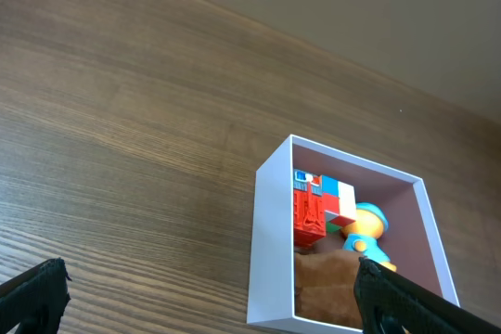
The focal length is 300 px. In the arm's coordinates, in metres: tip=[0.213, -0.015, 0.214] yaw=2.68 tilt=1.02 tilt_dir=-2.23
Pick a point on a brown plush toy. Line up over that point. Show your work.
Brown plush toy: at (327, 269)
Spot straight below the gripper: (135, 320)
Error right in the image ≈ 0.183 m
Error up in the image ≈ 0.051 m
Image right, in the arm's axes = (cos(yaw), sin(yaw)) = (cos(2.68), sin(2.68)) = (-0.895, 0.445)
Image up, in the arm's axes = (-sin(yaw), cos(yaw)) = (-0.445, -0.895)
Move = error right * image right + error up * image up = 0.183 * (-0.895, 0.445) + 0.051 * (-0.445, -0.895) = (-0.186, 0.036) m
Target = tip + move = (0.213, -0.015) + (-0.186, 0.036) = (0.027, 0.021) m
Length of the move = sqrt((-0.186)^2 + 0.036^2) = 0.189 m
Lined up before the move (within 0.02 m)? 0.189 >= 0.02, so no
